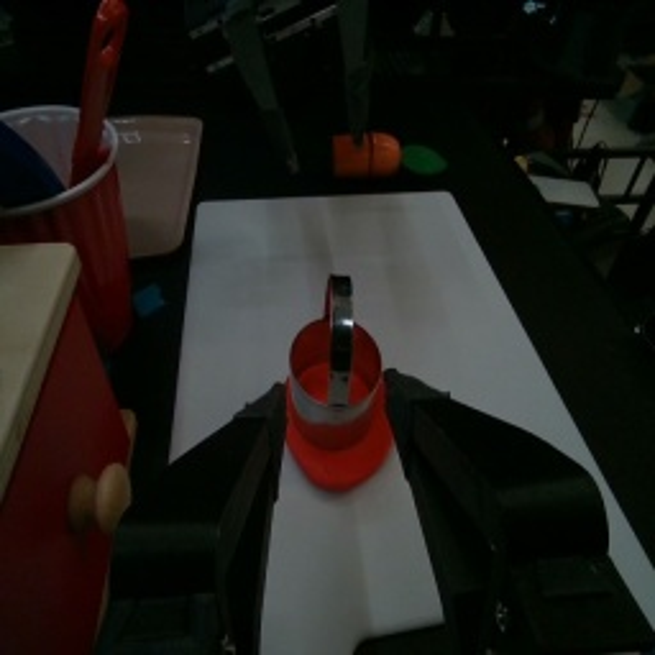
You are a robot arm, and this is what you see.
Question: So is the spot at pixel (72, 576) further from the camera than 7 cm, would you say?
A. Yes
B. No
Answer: A

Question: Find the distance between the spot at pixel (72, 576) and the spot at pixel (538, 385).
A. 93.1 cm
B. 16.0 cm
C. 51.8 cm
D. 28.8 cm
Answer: D

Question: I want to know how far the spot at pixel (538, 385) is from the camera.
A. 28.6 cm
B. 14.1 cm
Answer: A

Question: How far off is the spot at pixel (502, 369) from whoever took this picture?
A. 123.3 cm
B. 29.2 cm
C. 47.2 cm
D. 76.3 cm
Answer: B

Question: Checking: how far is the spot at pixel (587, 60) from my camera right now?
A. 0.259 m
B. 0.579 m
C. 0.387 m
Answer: B

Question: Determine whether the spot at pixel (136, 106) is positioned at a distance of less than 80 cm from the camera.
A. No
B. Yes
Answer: B

